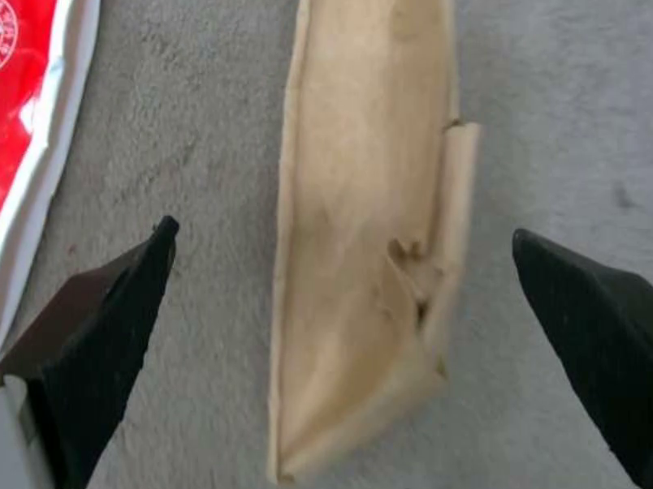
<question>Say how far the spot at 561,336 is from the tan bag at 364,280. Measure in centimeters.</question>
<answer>Roughly 7.2 cm.</answer>
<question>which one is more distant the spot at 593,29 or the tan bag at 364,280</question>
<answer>The spot at 593,29.</answer>
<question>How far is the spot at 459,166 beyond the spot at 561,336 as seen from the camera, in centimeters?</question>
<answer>Roughly 5.2 cm.</answer>
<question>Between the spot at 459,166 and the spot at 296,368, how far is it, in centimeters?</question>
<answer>Roughly 8.7 cm.</answer>
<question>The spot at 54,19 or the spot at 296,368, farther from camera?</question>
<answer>The spot at 54,19.</answer>
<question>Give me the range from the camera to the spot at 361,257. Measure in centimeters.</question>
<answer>Roughly 15.9 cm.</answer>
